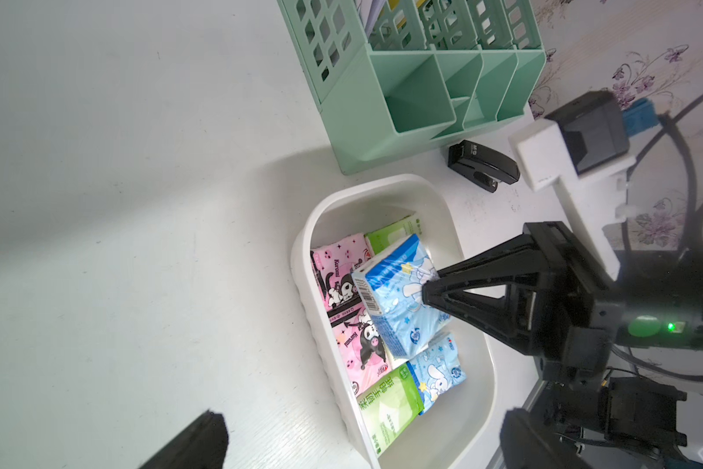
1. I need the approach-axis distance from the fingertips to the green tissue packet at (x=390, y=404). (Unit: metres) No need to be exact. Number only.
0.12
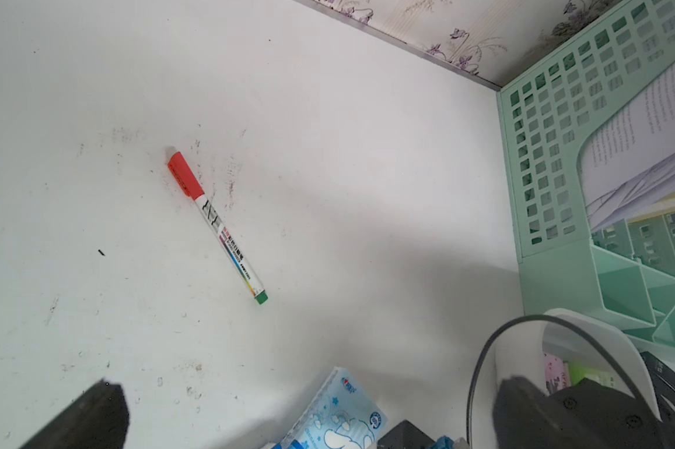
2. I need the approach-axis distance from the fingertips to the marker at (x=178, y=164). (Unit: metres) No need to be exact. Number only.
0.25
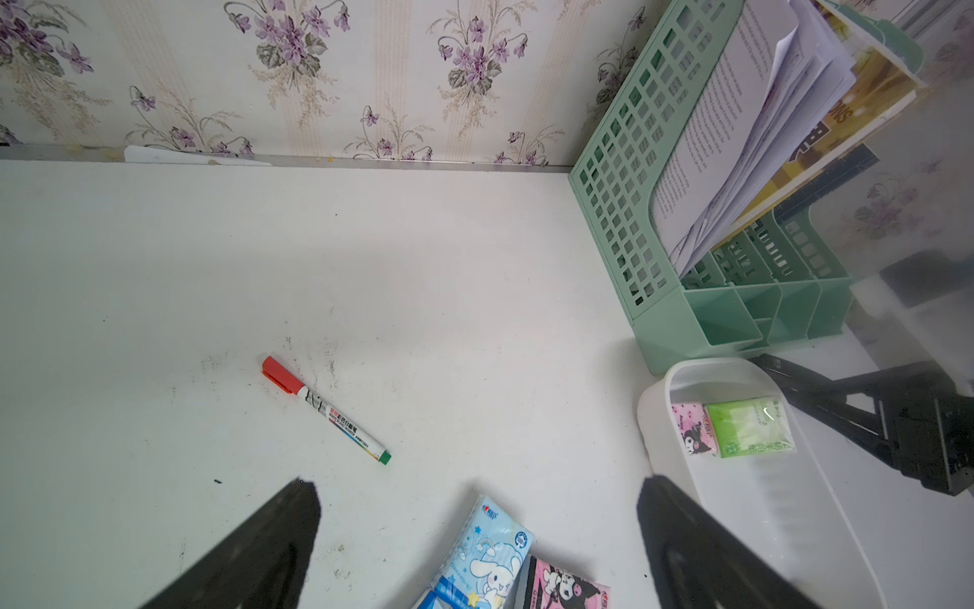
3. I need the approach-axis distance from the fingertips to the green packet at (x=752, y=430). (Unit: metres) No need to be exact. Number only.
0.22
